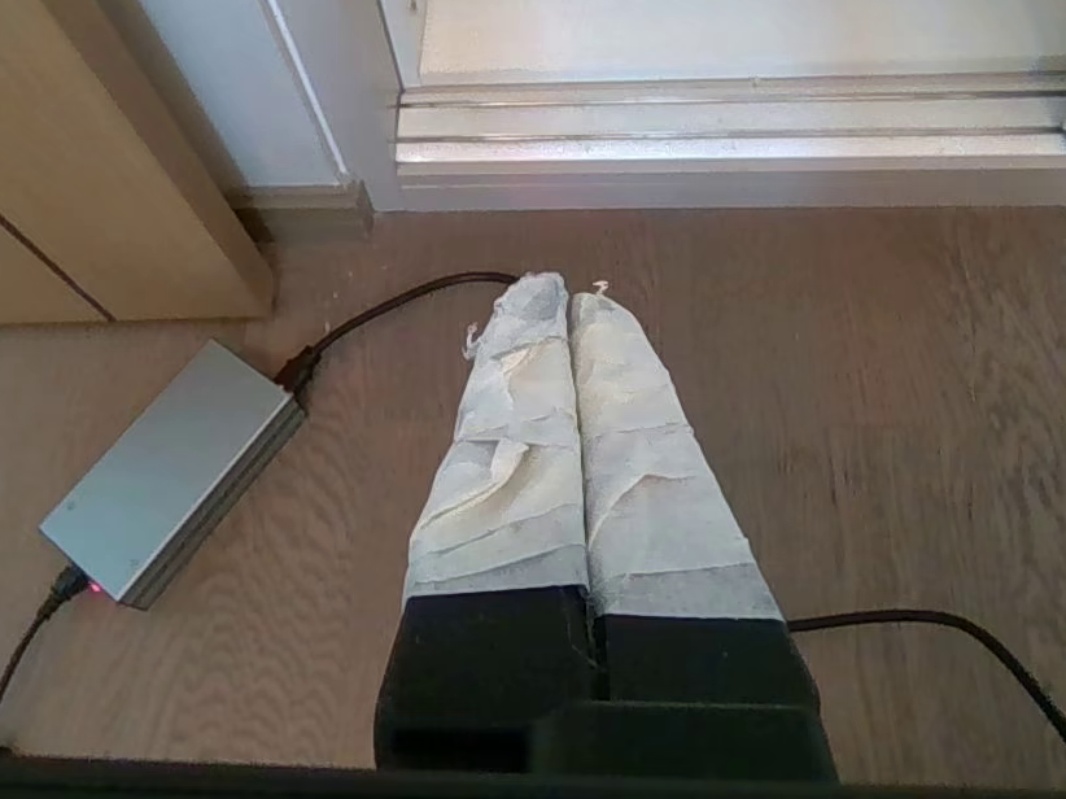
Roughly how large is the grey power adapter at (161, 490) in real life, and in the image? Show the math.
Physical span ≈ 20.5 cm
Edges: (86, 574), (265, 378)
Apparent span = √((265 - 86)² + (574 - 378)²) = 265 px
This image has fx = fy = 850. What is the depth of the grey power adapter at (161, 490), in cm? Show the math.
Distance from the camera = focal length · physical span / apparent span = 850 · 20.5 / 265 = 65.8 cm
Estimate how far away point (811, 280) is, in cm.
79.0
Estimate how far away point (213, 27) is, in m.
0.603
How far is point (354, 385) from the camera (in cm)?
77.7
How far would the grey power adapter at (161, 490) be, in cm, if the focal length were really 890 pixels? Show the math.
Distance from the camera = focal length · physical span / apparent span = 890 · 20.5 / 265 = 68.8 cm
